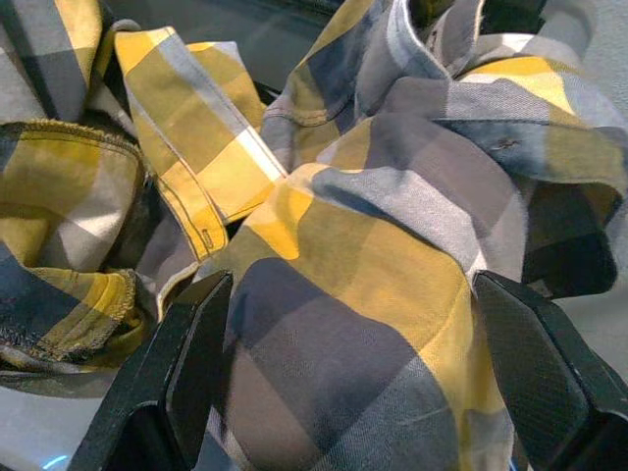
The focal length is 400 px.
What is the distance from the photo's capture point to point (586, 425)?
65mm

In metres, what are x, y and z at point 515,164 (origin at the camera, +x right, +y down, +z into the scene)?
(0.064, -0.021, 0.125)

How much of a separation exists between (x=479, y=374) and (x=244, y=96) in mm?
181

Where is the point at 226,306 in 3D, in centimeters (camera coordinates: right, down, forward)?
(-2.3, 2.0, 10.7)

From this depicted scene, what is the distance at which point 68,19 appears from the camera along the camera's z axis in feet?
0.60

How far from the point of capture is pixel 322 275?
0.12 m

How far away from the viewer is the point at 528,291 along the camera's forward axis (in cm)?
9.2

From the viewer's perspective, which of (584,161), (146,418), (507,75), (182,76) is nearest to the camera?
(146,418)

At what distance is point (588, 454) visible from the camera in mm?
67

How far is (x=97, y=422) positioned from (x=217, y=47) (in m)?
0.21

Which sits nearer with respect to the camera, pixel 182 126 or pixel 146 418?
pixel 146 418

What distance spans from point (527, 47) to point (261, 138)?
131 mm

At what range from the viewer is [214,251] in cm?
17.7

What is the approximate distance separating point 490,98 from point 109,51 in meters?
0.19

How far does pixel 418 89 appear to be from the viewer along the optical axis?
5.41 inches

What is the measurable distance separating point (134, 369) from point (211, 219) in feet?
0.39

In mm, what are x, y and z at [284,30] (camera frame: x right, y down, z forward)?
(-20, -135, 268)

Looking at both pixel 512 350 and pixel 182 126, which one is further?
pixel 182 126

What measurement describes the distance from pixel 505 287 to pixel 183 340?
7.4cm

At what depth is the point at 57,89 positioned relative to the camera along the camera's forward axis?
18.2cm

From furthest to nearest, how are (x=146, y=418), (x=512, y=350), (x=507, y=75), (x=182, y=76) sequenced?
(x=182, y=76)
(x=507, y=75)
(x=512, y=350)
(x=146, y=418)

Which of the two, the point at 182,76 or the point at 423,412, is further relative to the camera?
the point at 182,76

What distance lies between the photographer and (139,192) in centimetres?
18.8
